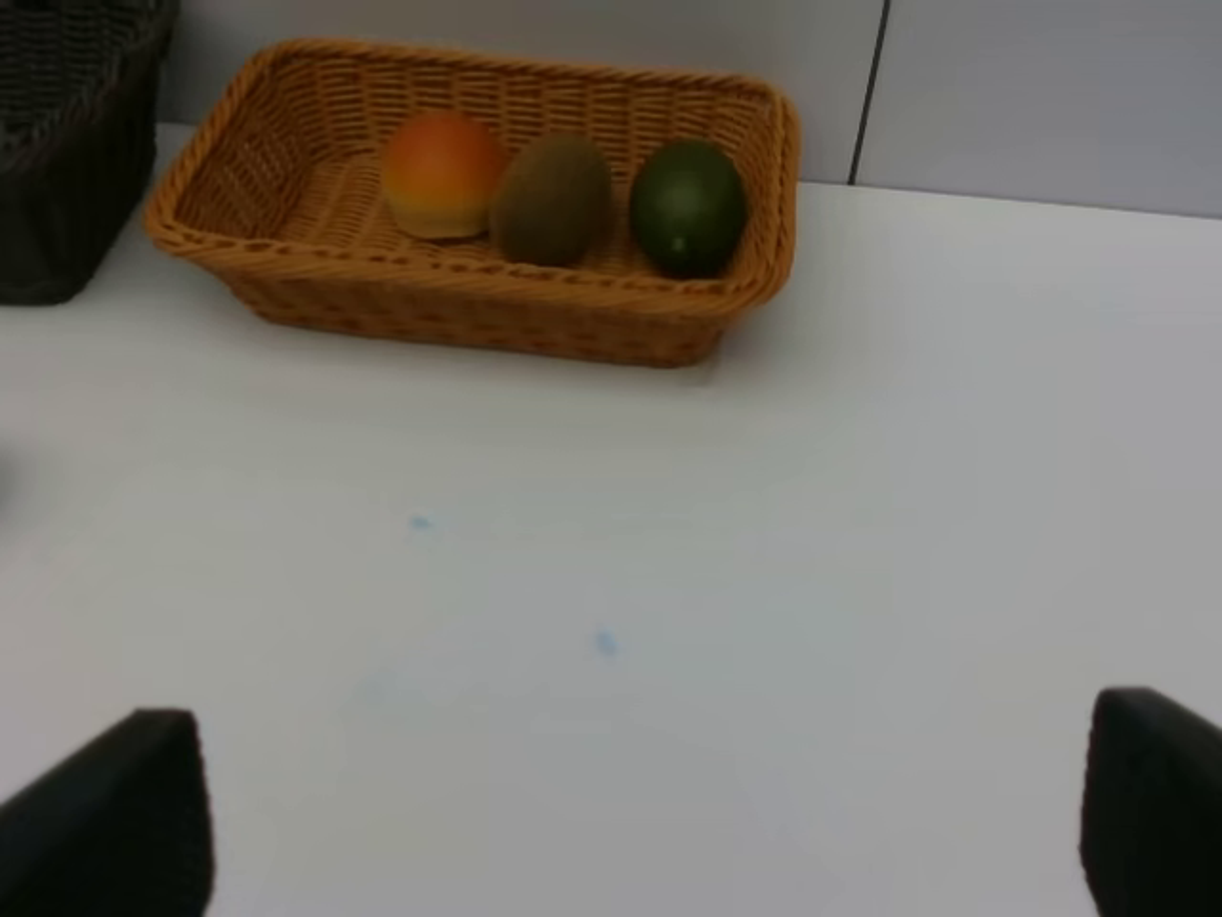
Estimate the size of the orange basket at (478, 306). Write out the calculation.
True span ≈ 29.2 cm
Opposite edges: (164, 173), (795, 230)
Apparent span = √((795 − 164)² + (230 − 173)²) = 634 px
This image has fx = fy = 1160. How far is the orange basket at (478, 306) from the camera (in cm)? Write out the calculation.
Depth = focal length × true span ÷ apparent span = 1160 × 29.2 ÷ 634 = 53.4 cm
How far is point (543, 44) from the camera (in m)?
0.638
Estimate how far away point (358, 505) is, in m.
0.494
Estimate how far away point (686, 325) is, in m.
0.520
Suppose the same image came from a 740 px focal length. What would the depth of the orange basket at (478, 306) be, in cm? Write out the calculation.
Depth = focal length × true span ÷ apparent span = 740 × 29.2 ÷ 634 = 34.1 cm
